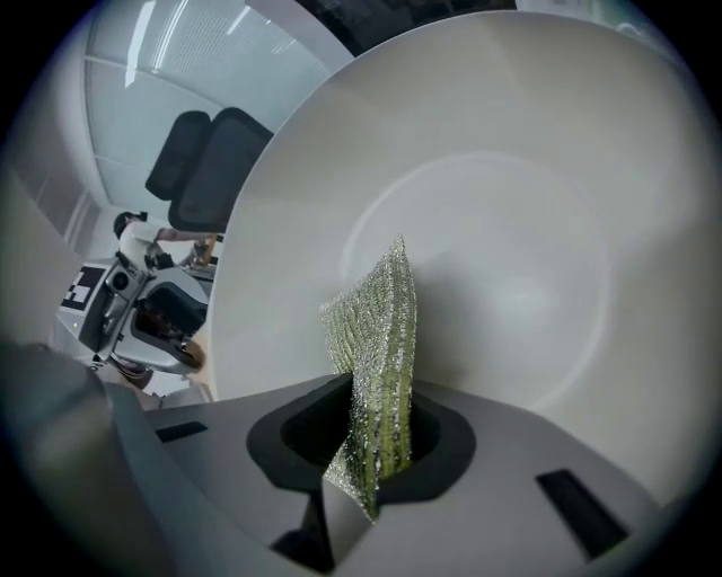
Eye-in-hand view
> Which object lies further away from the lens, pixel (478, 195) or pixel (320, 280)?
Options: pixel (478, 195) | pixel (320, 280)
pixel (320, 280)
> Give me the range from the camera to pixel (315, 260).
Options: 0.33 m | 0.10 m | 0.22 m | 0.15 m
0.15 m
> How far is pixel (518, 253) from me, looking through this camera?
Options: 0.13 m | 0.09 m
0.09 m
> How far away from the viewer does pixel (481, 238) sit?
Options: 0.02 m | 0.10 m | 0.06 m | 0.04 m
0.10 m
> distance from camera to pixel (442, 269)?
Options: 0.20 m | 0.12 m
0.12 m
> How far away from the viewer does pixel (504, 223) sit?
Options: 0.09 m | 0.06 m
0.09 m
